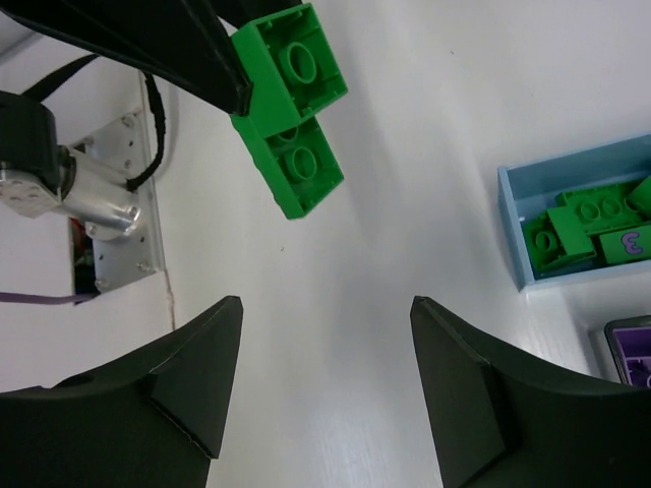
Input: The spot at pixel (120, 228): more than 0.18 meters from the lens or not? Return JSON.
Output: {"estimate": true}
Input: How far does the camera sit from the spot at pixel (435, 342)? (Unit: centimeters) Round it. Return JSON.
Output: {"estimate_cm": 12}
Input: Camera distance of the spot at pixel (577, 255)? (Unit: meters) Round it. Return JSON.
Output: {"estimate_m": 0.24}
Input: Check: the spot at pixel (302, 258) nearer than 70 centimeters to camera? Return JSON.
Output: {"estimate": true}
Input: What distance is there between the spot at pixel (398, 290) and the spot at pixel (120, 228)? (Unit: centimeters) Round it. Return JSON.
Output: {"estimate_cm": 30}
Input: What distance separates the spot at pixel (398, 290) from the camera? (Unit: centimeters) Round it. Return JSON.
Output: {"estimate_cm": 32}
